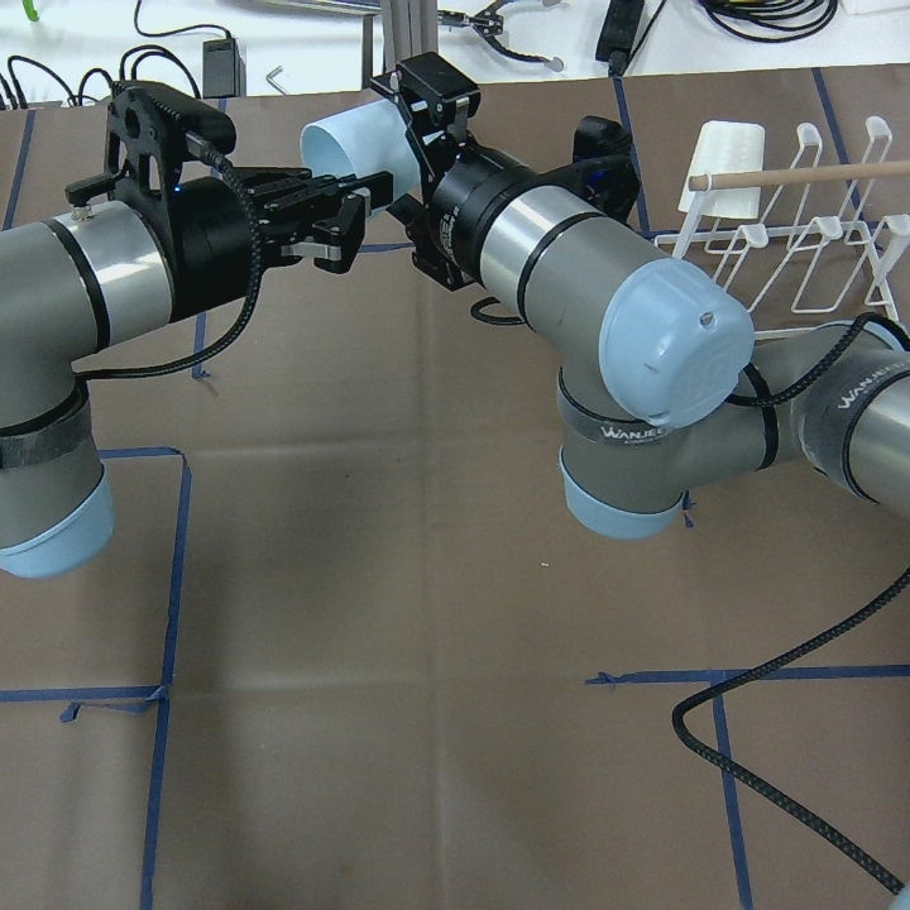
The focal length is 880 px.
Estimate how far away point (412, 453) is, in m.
0.88
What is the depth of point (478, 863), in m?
0.72
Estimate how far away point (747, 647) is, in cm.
78.5
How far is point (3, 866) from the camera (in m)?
0.74
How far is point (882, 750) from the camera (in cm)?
74.3
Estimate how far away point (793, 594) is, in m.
0.80
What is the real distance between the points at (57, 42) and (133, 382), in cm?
64.5
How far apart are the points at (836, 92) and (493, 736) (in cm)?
84.3
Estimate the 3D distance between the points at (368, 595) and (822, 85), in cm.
80.8
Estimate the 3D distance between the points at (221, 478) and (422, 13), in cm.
54.5
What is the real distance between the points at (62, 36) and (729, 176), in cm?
98.8
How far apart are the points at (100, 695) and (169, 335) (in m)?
0.38
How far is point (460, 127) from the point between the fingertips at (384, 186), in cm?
7.9
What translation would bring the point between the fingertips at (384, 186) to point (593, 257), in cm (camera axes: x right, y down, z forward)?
11.3, 8.2, -14.8
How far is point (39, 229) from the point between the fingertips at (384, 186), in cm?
24.0
